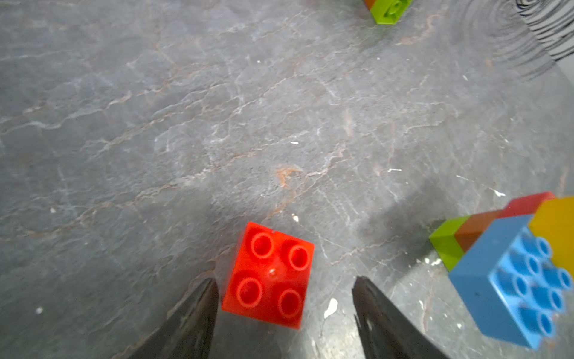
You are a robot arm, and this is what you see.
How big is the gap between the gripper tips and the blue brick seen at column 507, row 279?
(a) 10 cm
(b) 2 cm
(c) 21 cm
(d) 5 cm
(a) 10 cm
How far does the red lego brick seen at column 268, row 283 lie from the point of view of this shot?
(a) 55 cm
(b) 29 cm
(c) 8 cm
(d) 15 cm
(c) 8 cm
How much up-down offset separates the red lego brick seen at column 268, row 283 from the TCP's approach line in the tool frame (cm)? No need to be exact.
up 2 cm
